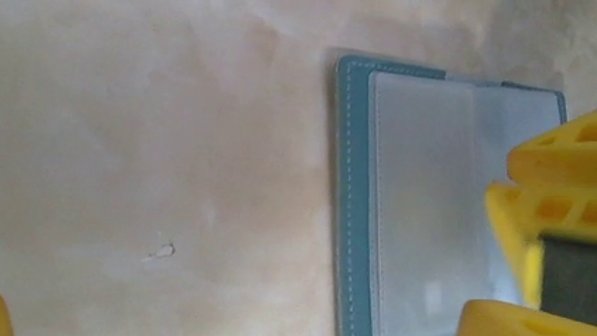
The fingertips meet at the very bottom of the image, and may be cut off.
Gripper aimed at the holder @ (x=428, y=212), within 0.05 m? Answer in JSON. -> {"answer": false}
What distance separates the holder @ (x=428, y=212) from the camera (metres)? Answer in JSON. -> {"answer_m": 0.198}
